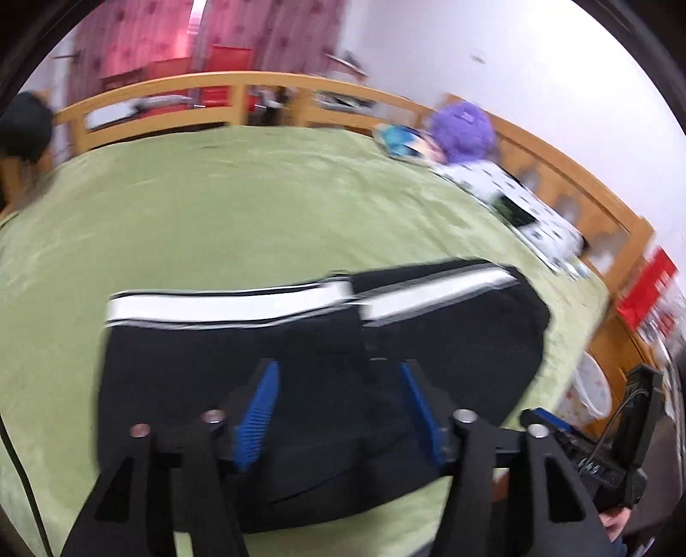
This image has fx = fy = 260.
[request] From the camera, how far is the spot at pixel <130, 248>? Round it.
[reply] 0.34m
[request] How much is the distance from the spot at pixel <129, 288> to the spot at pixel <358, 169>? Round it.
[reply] 0.69m
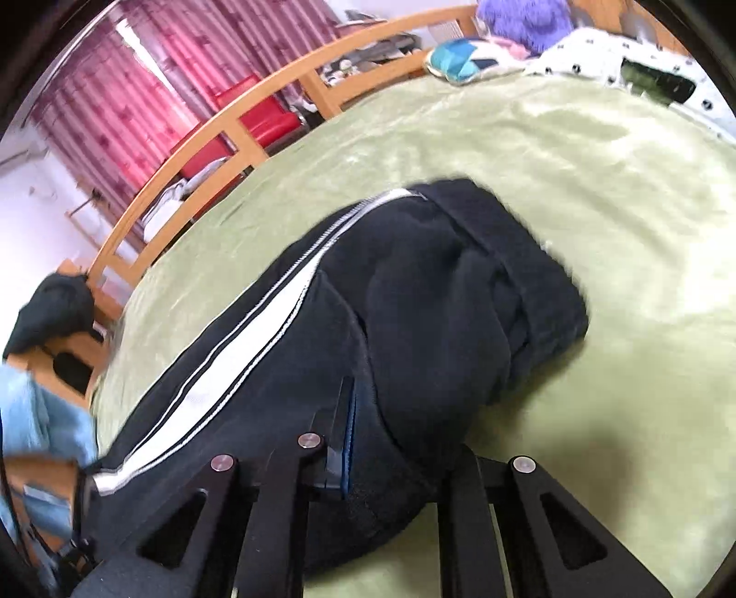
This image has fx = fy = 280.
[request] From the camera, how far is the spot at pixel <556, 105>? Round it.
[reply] 0.31m
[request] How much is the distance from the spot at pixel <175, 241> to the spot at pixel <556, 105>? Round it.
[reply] 1.12m
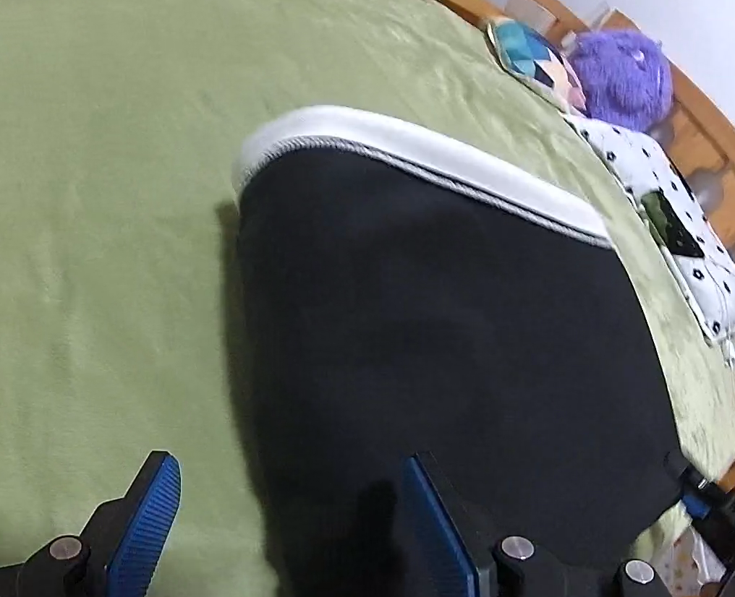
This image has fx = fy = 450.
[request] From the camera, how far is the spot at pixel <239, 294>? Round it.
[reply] 0.22m
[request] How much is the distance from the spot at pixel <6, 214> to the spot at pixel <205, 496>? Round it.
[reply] 0.17m
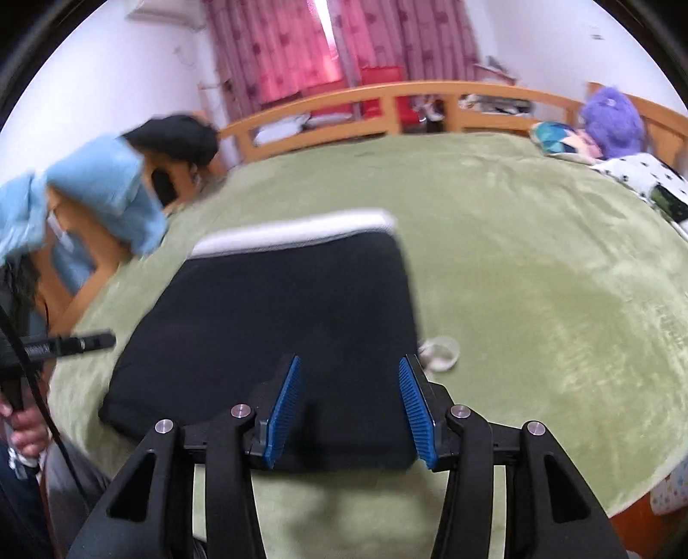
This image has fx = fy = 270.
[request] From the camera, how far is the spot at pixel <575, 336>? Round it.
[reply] 0.20m
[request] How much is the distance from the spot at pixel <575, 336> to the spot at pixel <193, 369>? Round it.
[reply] 0.38m
